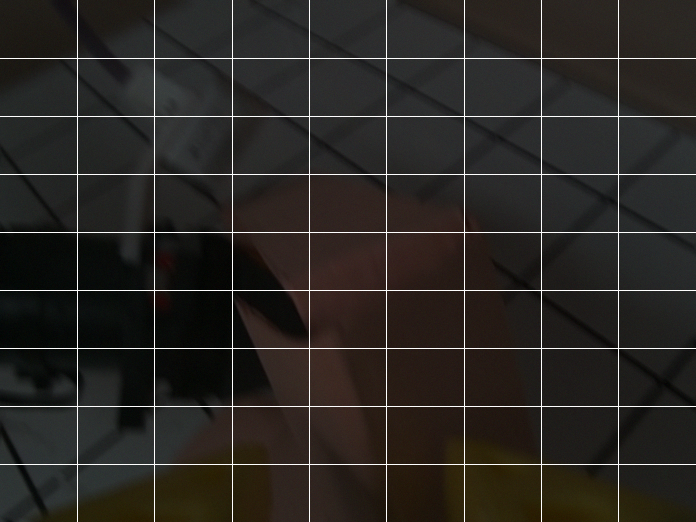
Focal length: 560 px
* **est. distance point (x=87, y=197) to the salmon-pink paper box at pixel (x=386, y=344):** 42.2 centimeters
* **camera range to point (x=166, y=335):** 19.3 centimeters
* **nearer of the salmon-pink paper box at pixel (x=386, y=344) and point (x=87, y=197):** the salmon-pink paper box at pixel (x=386, y=344)
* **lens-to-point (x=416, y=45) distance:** 53.7 centimeters
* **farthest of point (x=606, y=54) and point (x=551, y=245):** point (x=606, y=54)
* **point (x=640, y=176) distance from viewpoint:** 41.2 centimeters
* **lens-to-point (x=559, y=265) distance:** 37.2 centimeters
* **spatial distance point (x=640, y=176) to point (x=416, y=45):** 24.2 centimeters
